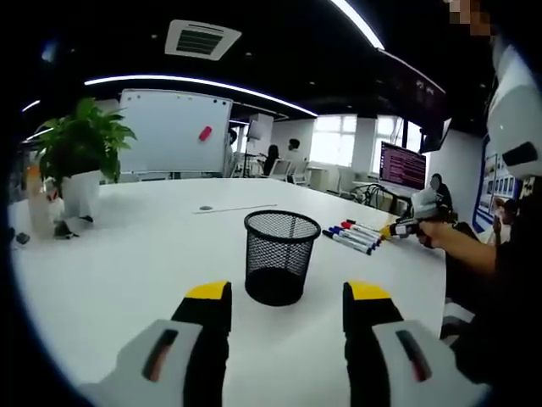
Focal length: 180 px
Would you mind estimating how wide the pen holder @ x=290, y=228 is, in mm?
72 mm.
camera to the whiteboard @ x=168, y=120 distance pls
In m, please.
1.009 m.
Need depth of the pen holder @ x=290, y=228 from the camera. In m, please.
0.252 m.
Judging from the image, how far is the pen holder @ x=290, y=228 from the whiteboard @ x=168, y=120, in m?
1.304 m.
